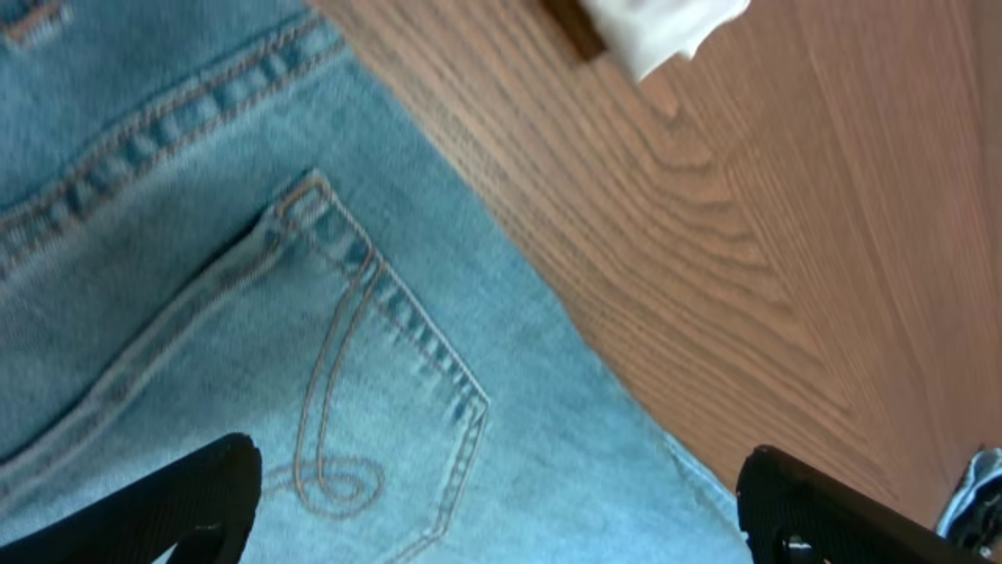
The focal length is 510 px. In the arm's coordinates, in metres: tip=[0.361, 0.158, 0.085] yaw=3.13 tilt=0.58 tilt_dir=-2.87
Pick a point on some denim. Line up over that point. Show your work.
Denim: pixel (270, 284)
Going straight down, the gripper lands at: (351, 312)
Error right in the picture ≈ -0.024 m
Error up in the picture ≈ 0.015 m
Picture right, in the arm's axes = (cos(yaw), sin(yaw)) = (cos(3.13), sin(3.13)) = (-1.000, 0.012)
Picture up, in the arm's axes = (-sin(yaw), cos(yaw)) = (-0.012, -1.000)
Move = error right × picture right + error up × picture up = -0.024 × (-1.000, 0.012) + 0.015 × (-0.012, -1.000) = (0.024, -0.015) m
Goal = tip + move = (0.361, 0.158) + (0.024, -0.015) = (0.385, 0.143) m
Distance to move = √(0.024² + (-0.015)²) = 0.028 m
Lined up already (within 0.02 m)? 0.028 ≥ 0.02, so no
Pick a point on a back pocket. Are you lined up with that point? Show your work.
Back pocket: pixel (298, 354)
Going straight down, the gripper lands at: (351, 312)
Error right in the picture ≈ -0.018 m
Error up in the picture ≈ -0.011 m
Picture right, in the arm's axes = (cos(yaw), sin(yaw)) = (cos(3.13), sin(3.13)) = (-1.000, 0.012)
Picture up, in the arm's axes = (-sin(yaw), cos(yaw)) = (-0.012, -1.000)
Move = error right × picture right + error up × picture up = -0.018 × (-1.000, 0.012) + (-0.011) × (-0.012, -1.000) = (0.018, 0.011) m
Goal = tip + move = (0.361, 0.158) + (0.018, 0.011) = (0.379, 0.169) m
Distance to move = √(0.018² + 0.011²) = 0.021 m
Lined up (within 0.02 m)? 0.021 ≥ 0.02, so no
